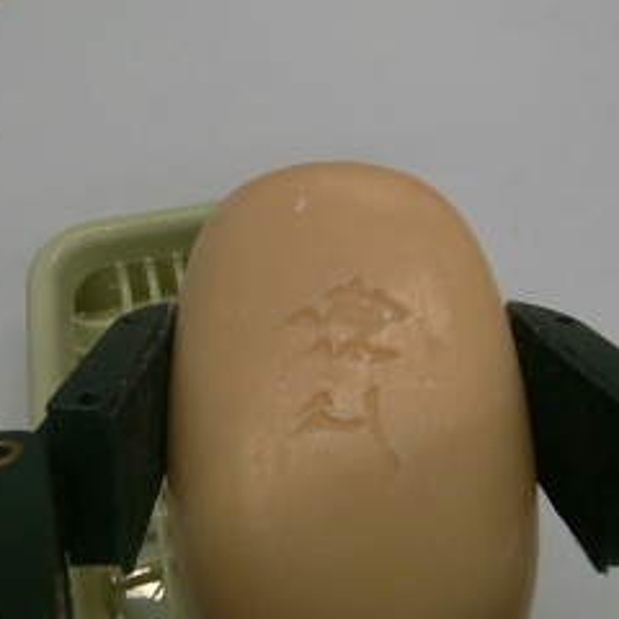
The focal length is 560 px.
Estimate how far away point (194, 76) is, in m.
0.248
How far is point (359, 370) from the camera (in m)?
0.070
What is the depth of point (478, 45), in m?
0.269
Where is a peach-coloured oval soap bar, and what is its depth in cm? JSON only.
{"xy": [352, 470], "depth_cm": 6.6}
